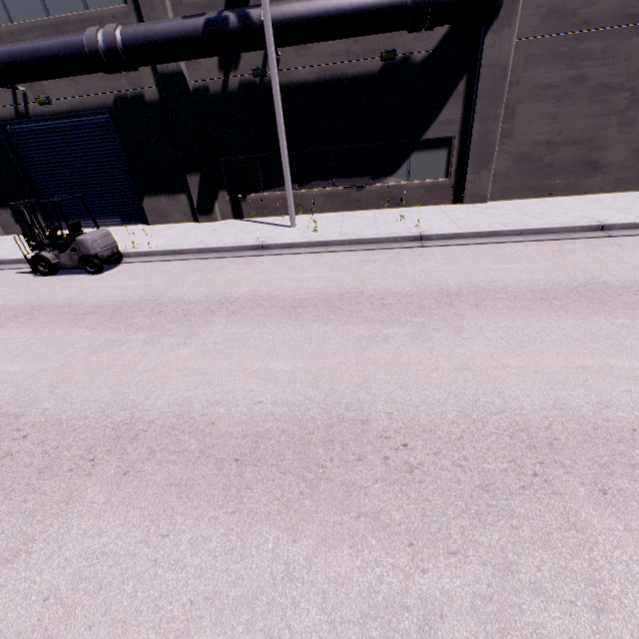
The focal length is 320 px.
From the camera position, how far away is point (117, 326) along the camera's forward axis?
6.84m

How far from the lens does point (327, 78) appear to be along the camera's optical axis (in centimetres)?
1116

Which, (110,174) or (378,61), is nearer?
(378,61)

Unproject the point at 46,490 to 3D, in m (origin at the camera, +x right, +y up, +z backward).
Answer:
(-3.06, -1.92, -3.59)

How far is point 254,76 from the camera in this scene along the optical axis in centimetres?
1122

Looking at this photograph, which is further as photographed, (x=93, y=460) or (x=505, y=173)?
(x=505, y=173)

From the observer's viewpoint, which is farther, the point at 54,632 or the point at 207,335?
the point at 207,335

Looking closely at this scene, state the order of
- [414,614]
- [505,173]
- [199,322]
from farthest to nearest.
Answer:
[505,173]
[199,322]
[414,614]

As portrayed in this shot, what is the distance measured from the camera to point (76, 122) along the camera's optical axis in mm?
12930

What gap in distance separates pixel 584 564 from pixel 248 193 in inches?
557

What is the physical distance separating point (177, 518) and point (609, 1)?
54.4ft

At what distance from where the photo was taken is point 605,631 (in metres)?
2.24

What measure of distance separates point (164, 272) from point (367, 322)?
6.81m

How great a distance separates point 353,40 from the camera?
1059 cm

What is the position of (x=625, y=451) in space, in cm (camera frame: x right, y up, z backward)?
(323, -140, -338)

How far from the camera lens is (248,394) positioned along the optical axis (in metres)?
4.65

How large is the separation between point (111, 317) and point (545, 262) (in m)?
10.4

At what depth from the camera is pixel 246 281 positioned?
27.7 feet

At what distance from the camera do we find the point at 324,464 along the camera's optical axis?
3.56 metres

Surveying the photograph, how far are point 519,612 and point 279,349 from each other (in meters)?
4.21

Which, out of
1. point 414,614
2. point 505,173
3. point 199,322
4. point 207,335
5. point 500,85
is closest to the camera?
point 414,614

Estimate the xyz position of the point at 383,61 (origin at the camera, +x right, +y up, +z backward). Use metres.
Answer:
(2.16, 8.67, -10.73)

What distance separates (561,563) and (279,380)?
359cm
